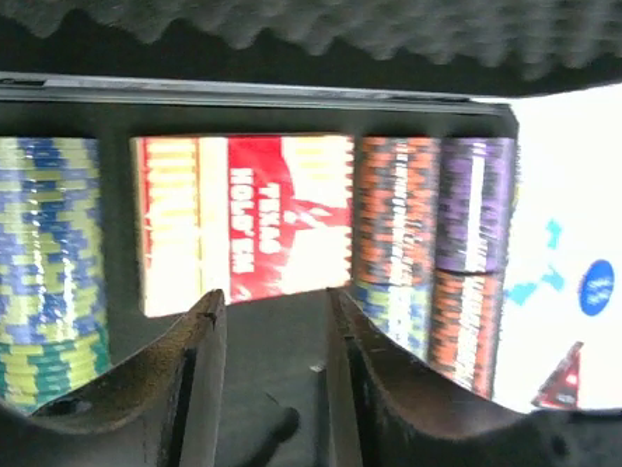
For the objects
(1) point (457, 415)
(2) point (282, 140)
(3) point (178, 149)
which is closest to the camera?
(1) point (457, 415)

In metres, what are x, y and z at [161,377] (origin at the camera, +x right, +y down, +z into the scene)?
(-0.024, 0.023, 0.086)

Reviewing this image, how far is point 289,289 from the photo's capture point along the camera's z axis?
23.0 centimetres

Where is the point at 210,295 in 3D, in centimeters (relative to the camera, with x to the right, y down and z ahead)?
(-2.7, 1.6, 14.5)

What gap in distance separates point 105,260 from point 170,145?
0.048 m

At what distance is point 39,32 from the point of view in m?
0.163

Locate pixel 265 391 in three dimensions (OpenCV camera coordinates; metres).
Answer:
(-0.022, 0.075, 0.258)

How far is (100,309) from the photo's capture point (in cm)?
19.1

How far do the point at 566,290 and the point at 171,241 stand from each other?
35.8 cm

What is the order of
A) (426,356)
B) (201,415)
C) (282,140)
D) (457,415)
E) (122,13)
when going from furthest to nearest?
(426,356) > (282,140) > (122,13) > (201,415) > (457,415)

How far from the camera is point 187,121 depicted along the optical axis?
208 mm

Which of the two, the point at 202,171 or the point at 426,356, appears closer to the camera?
the point at 202,171

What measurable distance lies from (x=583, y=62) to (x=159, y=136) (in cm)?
19.5

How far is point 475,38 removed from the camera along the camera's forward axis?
232 millimetres

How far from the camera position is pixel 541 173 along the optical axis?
40.2 cm

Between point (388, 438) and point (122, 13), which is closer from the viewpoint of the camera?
point (388, 438)

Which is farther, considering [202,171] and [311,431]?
[311,431]

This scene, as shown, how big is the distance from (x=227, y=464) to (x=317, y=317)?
8.5 centimetres

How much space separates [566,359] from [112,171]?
0.410 metres

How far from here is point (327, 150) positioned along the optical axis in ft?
0.758

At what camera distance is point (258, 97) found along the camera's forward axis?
0.220 m

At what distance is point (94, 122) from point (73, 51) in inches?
1.04

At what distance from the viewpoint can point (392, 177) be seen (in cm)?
24.8
